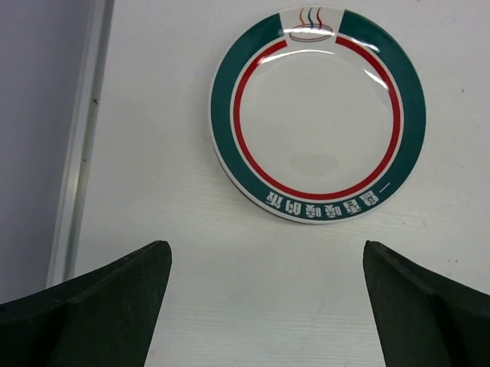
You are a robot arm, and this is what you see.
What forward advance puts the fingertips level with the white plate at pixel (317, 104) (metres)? Roughly 0.207 metres ahead of the tips.
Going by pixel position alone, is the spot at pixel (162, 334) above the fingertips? No.
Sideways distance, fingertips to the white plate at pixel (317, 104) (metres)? Maybe 0.044 metres right.
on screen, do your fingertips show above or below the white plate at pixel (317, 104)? The fingertips appear below the white plate at pixel (317, 104) in the picture.
